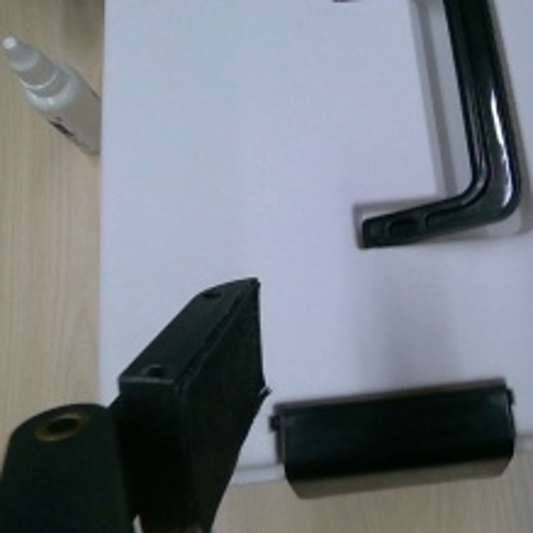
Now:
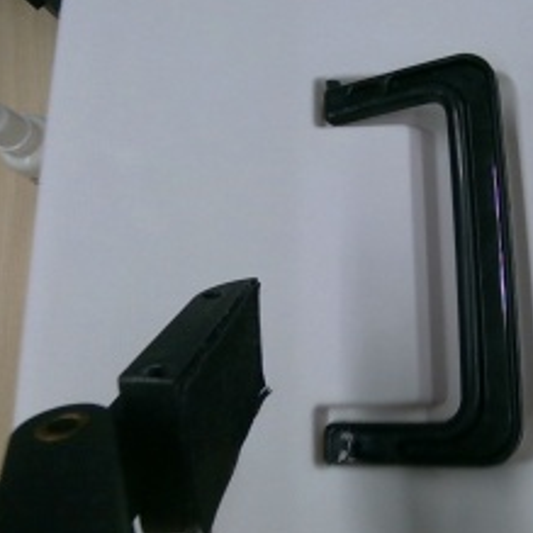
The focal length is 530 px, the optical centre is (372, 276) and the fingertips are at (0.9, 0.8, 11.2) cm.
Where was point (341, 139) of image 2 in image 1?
[354, 10]
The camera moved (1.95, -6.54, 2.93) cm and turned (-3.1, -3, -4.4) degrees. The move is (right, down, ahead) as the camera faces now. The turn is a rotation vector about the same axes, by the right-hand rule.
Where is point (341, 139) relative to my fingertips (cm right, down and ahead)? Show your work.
Same point in image 1: (354, 10)
Lens distortion: small
Corrected for the turn = (354, 10) rotated by (3.1, 3, 4.4) degrees = (404, -27)
Parallax in y = -27 − 139 = -166 px
Pixels from centre = -27 − 276 = -303 px
Depth = (focal length × move down − pixels from centre × move ahead) / parallax = (530 × (-6.54) − (-303) × 2.93) / (-166) = (-3466.2 − (-887.79)) / (-166) = -2578.41 / (-166) = 15.5 cm
Right of the camera = (x − centre x) × depth / focal length = (341 − 372) × 15.5 / 530 = -0.9 cm
Down from the camera = (y − centre y) × depth / focal length = (139 − 276) × 15.5 / 530 = -4.0 cm
Offset = (right, down, depth) − fingertips = (-0.9, -4.0, 15.5) − (0.9, 0.8, 11.2) = (-1.8, -4.8, 4.3) cm
Between the fingers? no
